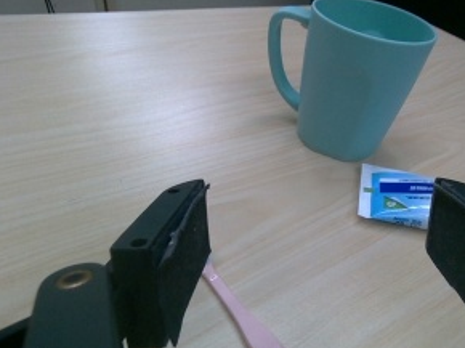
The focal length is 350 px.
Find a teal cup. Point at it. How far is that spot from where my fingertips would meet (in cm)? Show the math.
Where the fingertips would meet: at (315, 202), depth ≈ 11.4 cm
Teal cup: at (371, 42), depth ≈ 20.6 cm
Forward = object depth − fingertip depth = 20.6 − 11.4 = 9.2 cm
Right of the fingertips ≈ 4.1 cm
Down from the fingertips ≈ -8.9 cm
Distance = √(forward² + right² + down²) = √(9.2² + 4.1² + (-8.9)²) = 13.4 cm
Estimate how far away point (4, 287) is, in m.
0.16
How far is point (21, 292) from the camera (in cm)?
16.3
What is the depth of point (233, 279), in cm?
18.7
